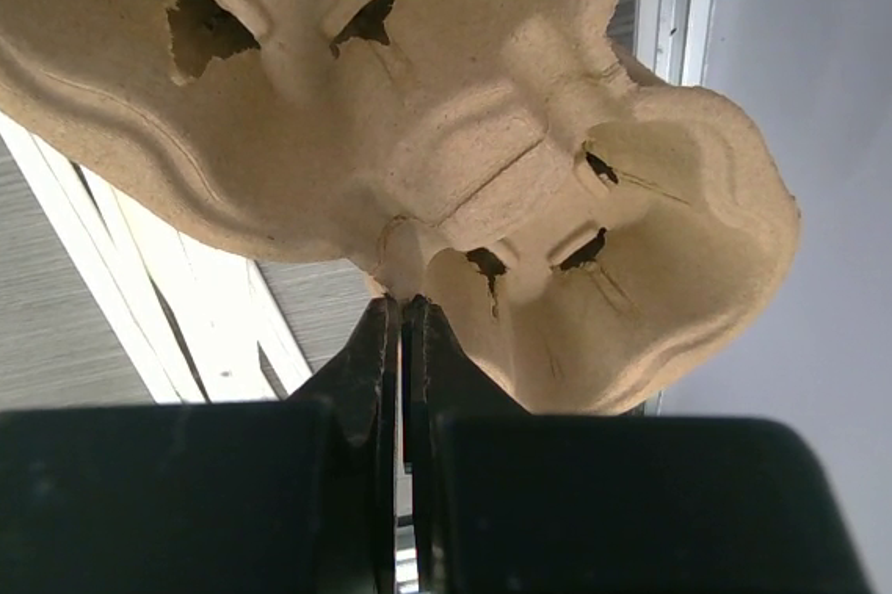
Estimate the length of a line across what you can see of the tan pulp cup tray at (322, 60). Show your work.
True span ≈ 14.4 cm
Opposite edges: (46, 138), (761, 138)
Span in the image = 761 − 46 = 715 px
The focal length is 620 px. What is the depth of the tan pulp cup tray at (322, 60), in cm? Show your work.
Distance = focal length × true span / span in the image = 620 × 14.4 / 715 = 12.5 cm
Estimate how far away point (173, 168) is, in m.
0.112
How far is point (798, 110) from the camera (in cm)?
22.5
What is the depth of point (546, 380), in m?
0.191
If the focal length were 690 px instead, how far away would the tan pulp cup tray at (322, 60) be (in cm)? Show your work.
Distance = focal length × true span / span in the image = 690 × 14.4 / 715 = 13.9 cm
